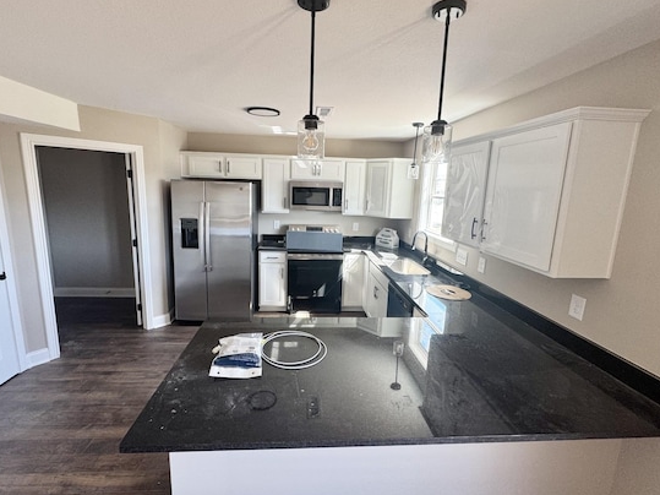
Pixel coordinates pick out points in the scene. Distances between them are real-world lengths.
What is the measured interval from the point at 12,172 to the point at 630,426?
420 cm

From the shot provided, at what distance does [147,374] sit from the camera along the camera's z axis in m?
2.76

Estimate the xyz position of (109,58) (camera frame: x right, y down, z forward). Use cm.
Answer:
(-121, -104, 169)

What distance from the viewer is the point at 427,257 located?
3.34 meters

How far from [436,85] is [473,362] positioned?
1633 millimetres

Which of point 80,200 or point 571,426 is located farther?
point 80,200

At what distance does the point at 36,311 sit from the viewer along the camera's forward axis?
2.85m

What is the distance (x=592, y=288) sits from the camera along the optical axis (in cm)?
158

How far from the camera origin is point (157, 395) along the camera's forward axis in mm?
1208

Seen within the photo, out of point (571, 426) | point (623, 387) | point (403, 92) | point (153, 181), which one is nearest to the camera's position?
point (571, 426)

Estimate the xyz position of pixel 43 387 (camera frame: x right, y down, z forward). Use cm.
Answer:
(-234, 114, 254)

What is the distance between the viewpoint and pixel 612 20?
3.92ft

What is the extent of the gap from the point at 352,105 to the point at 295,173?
1663 mm

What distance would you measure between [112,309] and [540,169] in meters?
4.85

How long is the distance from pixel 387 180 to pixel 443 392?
3.06m

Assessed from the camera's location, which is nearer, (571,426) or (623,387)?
(571,426)

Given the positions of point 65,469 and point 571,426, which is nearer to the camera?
point 571,426

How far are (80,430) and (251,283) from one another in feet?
6.56

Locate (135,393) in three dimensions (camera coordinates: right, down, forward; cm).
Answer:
(-156, 117, 251)

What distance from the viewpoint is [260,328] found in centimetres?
178

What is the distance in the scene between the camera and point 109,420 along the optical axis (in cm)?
221

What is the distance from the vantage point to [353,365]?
144 cm

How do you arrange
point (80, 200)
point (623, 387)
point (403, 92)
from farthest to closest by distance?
point (80, 200) > point (403, 92) > point (623, 387)
